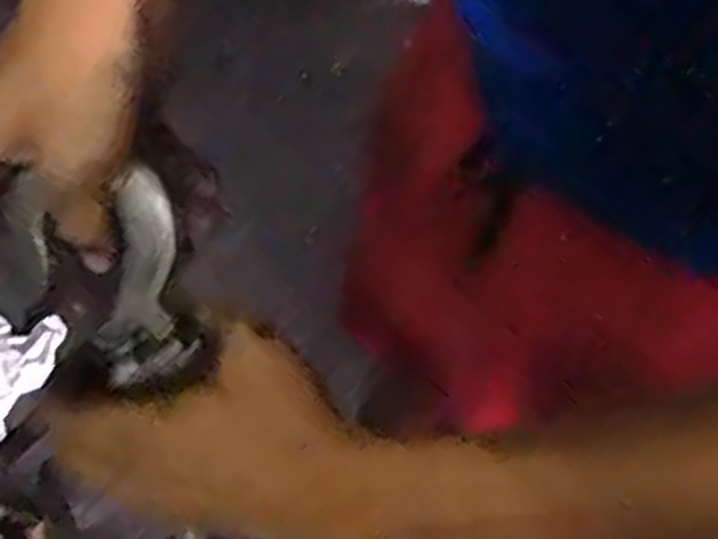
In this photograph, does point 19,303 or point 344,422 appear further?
point 19,303

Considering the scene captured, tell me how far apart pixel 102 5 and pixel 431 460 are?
21.0cm

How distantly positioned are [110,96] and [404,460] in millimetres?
179

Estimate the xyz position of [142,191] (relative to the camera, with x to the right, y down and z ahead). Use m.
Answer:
(-0.087, -0.031, 0.377)

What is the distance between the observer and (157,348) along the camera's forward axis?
38.6 cm

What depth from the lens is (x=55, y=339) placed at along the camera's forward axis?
143.7 cm

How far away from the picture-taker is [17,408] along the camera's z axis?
135.2 centimetres

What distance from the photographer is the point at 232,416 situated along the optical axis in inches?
15.37

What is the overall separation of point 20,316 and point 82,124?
1206 mm

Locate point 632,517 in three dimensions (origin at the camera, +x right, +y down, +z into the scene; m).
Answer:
(0.099, 0.090, 0.349)

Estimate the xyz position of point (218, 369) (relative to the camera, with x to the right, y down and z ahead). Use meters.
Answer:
(-0.059, 0.042, 0.396)

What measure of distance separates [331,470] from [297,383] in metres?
0.039

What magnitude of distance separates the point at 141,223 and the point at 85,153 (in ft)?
0.156

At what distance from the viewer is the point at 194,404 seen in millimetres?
389

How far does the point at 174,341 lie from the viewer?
0.391m

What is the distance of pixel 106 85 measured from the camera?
0.334 meters

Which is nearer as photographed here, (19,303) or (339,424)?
(339,424)

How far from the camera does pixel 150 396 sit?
38.7cm

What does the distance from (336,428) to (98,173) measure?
0.140 m

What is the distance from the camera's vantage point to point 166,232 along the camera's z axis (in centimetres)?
37.9
